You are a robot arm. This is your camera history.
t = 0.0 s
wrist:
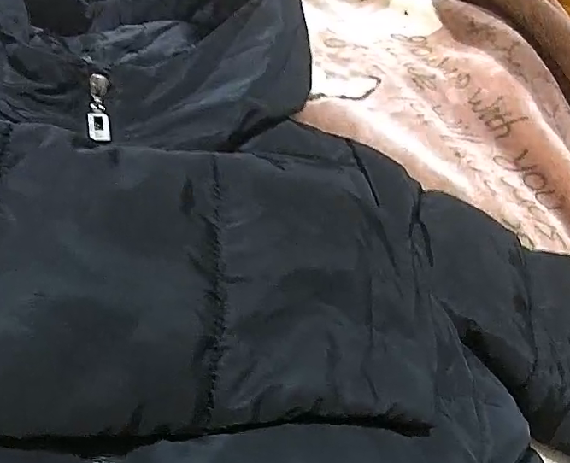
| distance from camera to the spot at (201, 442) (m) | 0.18 |
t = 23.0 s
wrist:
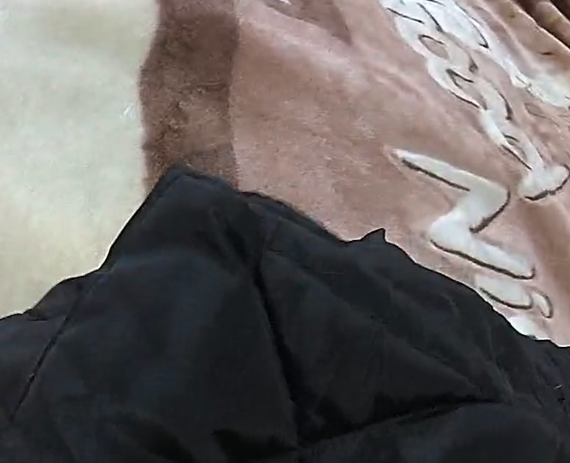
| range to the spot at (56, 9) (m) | 0.28 |
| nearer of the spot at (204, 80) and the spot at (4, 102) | spot at (4, 102) |
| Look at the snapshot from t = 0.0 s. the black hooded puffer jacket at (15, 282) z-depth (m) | 0.17 |
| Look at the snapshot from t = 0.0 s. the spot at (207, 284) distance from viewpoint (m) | 0.20 |
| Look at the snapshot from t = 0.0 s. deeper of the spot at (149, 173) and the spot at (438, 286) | spot at (438, 286) |
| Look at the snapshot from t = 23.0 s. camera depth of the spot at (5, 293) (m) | 0.19 |
